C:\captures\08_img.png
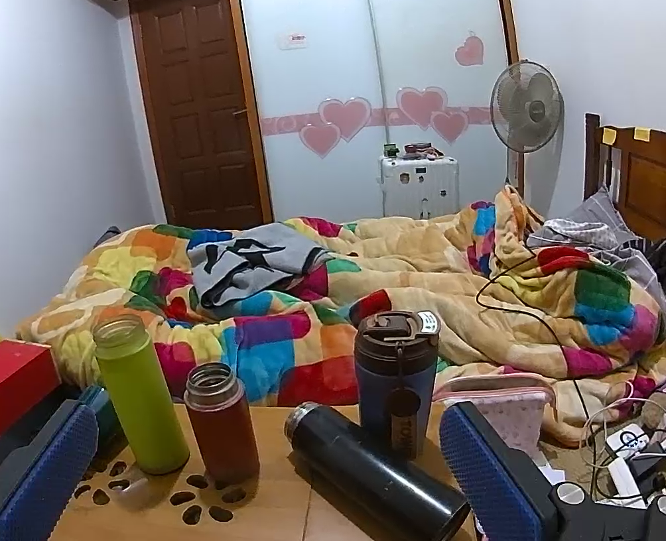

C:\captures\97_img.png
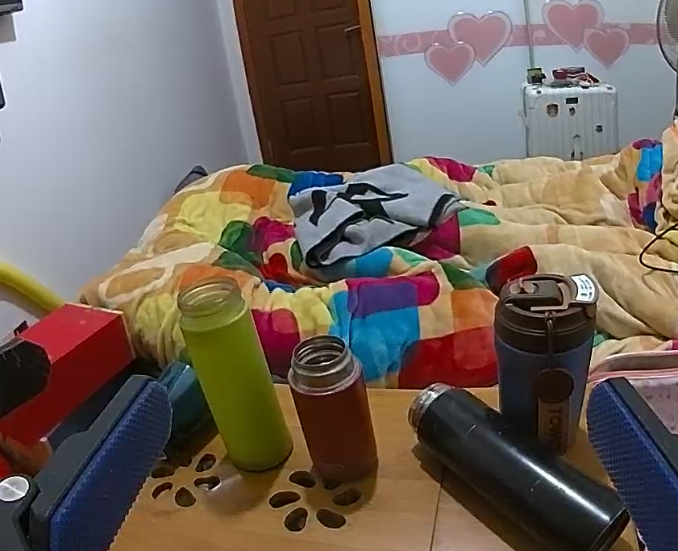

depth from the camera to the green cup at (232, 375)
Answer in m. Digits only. 0.41
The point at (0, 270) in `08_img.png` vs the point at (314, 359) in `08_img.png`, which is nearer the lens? point at (314, 359) in `08_img.png`
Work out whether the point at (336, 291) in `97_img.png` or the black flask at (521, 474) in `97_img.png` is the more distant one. point at (336, 291) in `97_img.png`
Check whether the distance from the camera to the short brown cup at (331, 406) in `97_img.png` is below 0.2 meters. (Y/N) N
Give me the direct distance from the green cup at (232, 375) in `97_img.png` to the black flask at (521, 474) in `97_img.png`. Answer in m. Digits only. 0.24
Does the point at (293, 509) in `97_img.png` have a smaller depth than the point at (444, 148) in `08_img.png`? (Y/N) Y
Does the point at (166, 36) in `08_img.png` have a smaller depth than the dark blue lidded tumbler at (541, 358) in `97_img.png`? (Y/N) N
